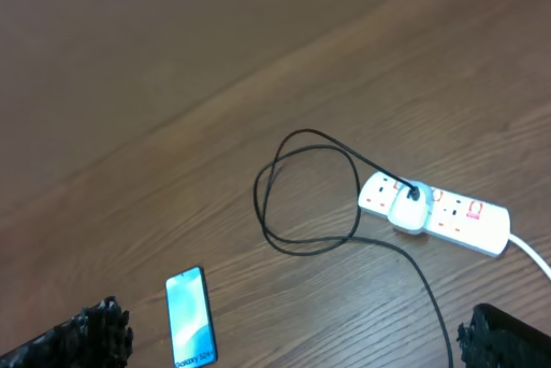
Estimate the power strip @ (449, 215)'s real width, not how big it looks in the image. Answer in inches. 2.7 inches
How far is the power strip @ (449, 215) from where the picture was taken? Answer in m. 0.479 meters
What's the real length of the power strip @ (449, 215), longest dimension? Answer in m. 0.207 meters
